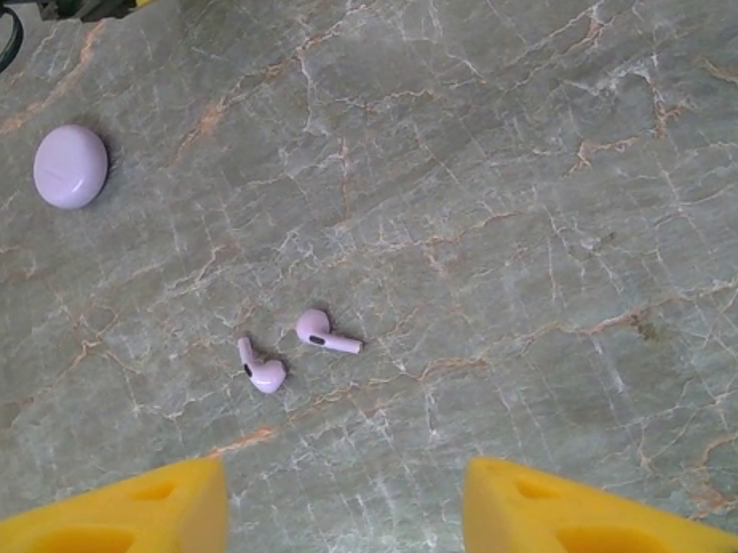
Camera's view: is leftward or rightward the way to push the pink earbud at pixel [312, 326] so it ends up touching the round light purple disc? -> Leftward
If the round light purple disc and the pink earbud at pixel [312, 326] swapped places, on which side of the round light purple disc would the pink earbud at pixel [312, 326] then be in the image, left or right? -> Left
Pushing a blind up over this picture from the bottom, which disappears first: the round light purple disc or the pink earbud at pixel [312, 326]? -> The pink earbud
